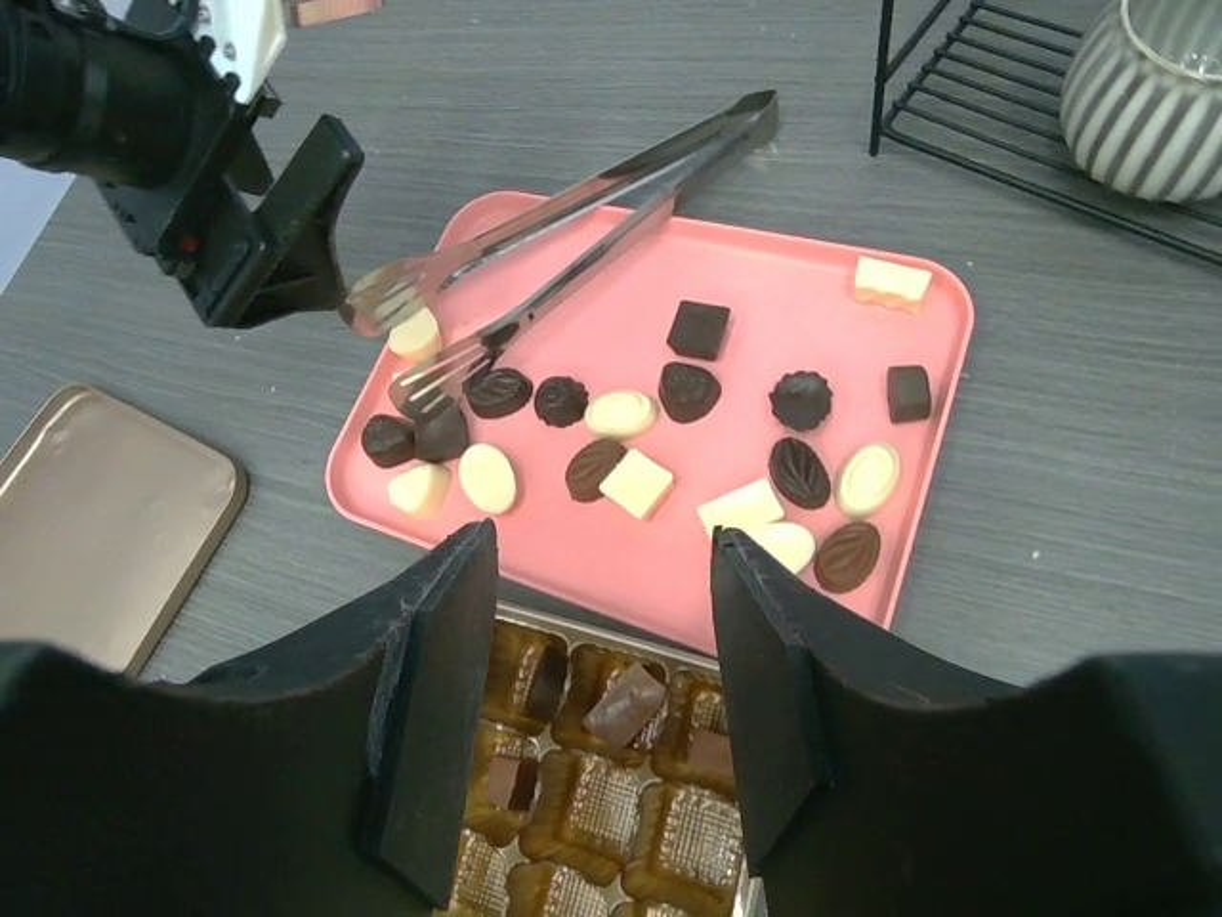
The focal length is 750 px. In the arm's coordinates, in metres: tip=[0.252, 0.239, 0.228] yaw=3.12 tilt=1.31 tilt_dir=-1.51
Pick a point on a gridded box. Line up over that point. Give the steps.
Gridded box: at (611, 805)
Going straight down, the gripper lands at: (736, 683)
Error right in the picture ~ -0.055 m
Error up in the picture ~ -0.050 m
Picture right, in the arm's axes = (cos(yaw), sin(yaw)) = (cos(3.12), sin(3.12)) = (-1.000, 0.022)
Picture up, in the arm's axes = (-sin(yaw), cos(yaw)) = (-0.022, -1.000)
Move = error right * picture right + error up * picture up = -0.055 * (-1.000, 0.022) + (-0.050) * (-0.022, -1.000) = (0.056, 0.049) m
Target = tip + move = (0.252, 0.239) + (0.056, 0.049) = (0.308, 0.288) m
Distance to move = sqrt(0.056**2 + 0.049**2) = 0.074 m
Lined up to begin with (within 0.02 m)? 0.074 >= 0.02, so no
